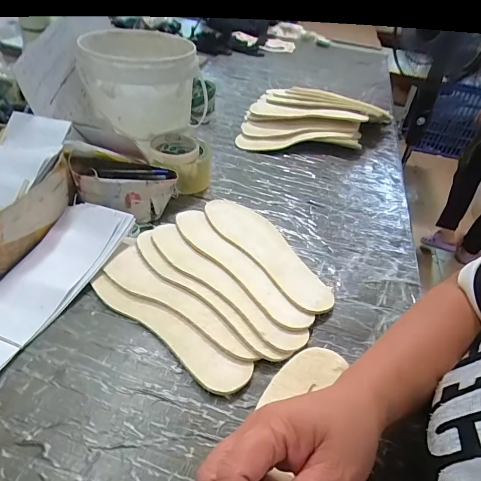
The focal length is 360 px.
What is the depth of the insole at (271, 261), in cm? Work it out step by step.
Endpoints: (214, 200), (330, 310)
Actual size ≈ 24.2 cm
Apparent size = √((330 − 214)² + (310 − 200)²) = 160 px
Depth = focal length × actual size / apparent size = 360 × 24.2 / 160 = 54.5 cm
